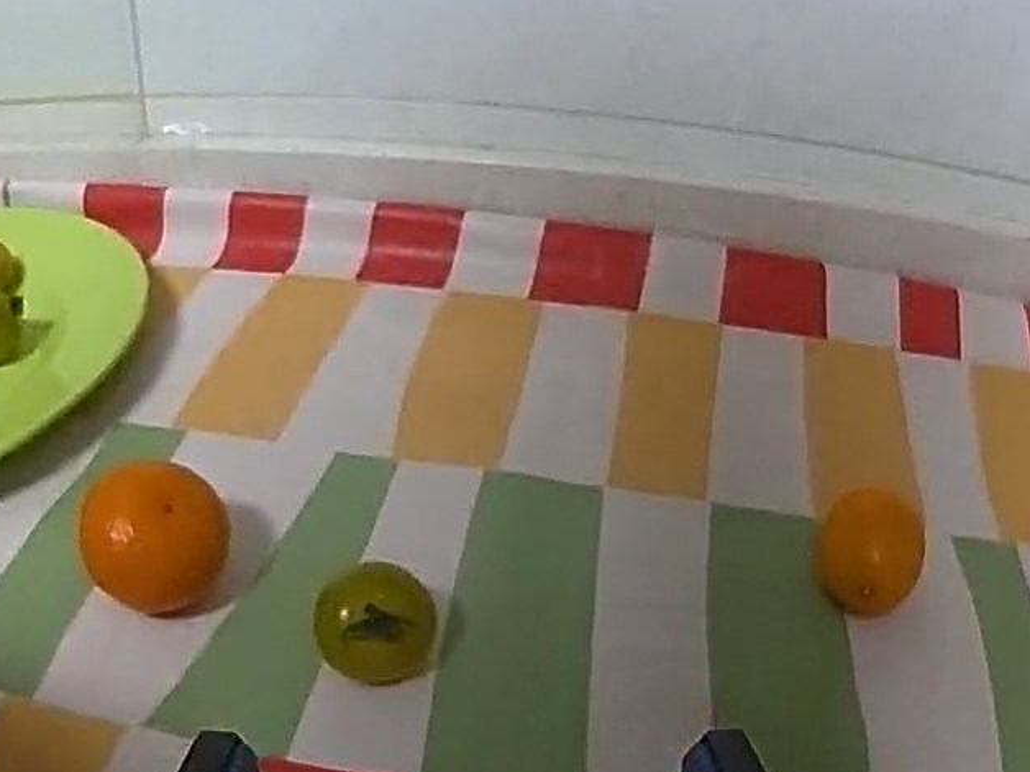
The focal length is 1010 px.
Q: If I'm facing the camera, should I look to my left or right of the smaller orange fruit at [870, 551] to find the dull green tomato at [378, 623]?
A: Right.
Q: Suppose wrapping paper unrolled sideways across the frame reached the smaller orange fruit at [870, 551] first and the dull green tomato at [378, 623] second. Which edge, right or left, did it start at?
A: Right.
